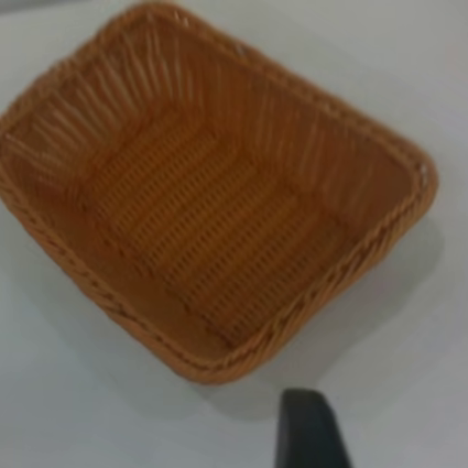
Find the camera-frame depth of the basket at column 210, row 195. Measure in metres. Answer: Approx. 0.53 metres
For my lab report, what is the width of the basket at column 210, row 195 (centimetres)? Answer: Approx. 21 centimetres
